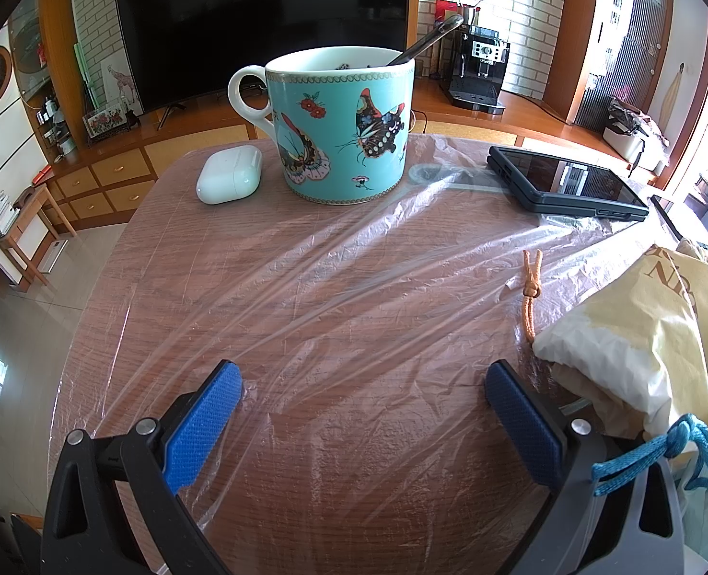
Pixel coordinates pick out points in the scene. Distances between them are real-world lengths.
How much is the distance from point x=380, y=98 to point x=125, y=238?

0.192 m

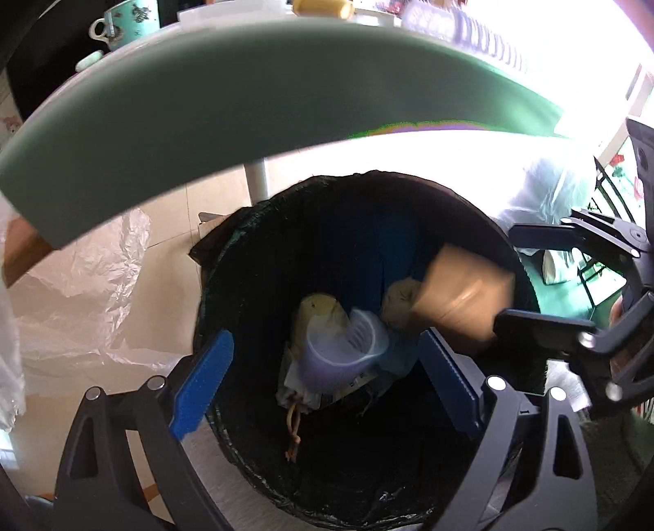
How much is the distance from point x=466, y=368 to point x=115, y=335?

0.466 m

